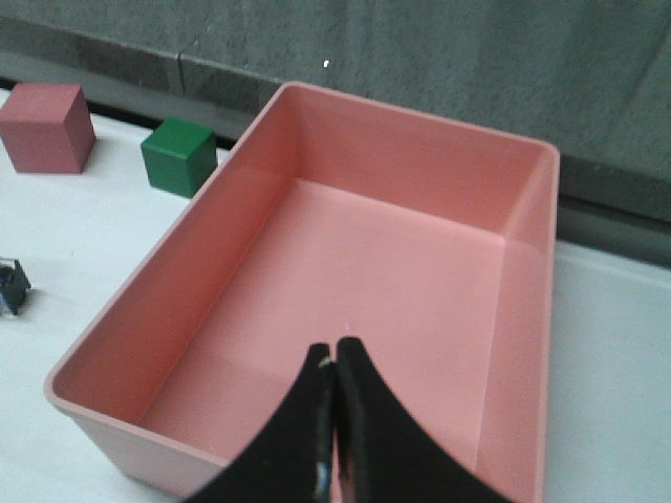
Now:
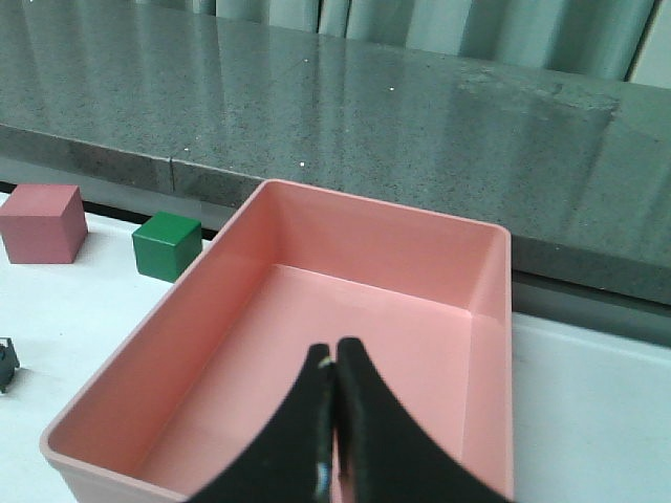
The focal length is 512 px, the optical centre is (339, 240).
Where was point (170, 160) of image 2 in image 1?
[178, 57]
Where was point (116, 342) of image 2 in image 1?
[130, 260]
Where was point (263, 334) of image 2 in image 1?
[282, 257]
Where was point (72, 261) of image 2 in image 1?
[80, 171]
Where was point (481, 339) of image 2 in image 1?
[517, 271]
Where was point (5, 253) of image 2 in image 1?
[10, 161]
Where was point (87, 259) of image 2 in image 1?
[96, 169]
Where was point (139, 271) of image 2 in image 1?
[151, 185]
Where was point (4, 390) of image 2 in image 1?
[16, 312]
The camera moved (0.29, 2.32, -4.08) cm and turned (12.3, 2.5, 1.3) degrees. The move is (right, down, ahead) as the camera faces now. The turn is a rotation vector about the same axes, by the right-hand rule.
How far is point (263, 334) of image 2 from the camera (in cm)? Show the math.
In image 1: (282, 257)
Lens distortion: small
Without the rotation = (282, 257) rotated by (-12.3, -2.5, -1.3) degrees = (259, 372)
Shift in y = 372 - 334 = 38 px
Pixels from centre = 372 - 240 = 132 px
Depth = (focal length × move down - pixels from centre × move ahead) / shift = (512 × 2.32 - 132 × (-4.08)) / 38 = (1187.84 - (-538.56)) / 38 = 1726.4 / 38 = 45.4 cm
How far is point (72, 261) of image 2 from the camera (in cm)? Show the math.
In image 1: (80, 171)
Lens distortion: small
Without the rotation = (80, 171) rotated by (-12.3, -2.5, -1.3) degrees = (52, 287)
Shift in y = 287 - 261 = 26 px
Pixels from centre = 287 - 240 = 47 px
Depth = (focal length × move down - pixels from centre × move ahead) / shift = (512 × 2.32 - 47 × (-4.08)) / 26 = (1187.84 - (-191.76)) / 26 = 1379.6 / 26 = 53.1 cm
